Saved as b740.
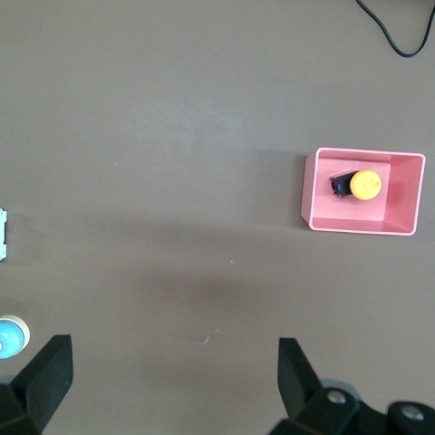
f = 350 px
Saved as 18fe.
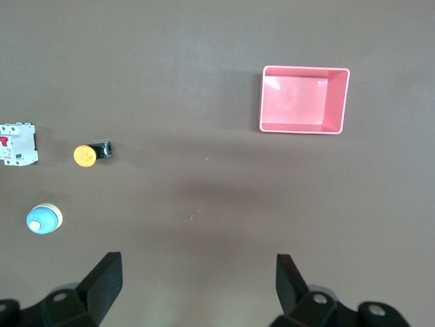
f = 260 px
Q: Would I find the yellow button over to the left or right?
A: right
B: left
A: B
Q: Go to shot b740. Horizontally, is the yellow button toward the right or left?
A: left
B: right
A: B
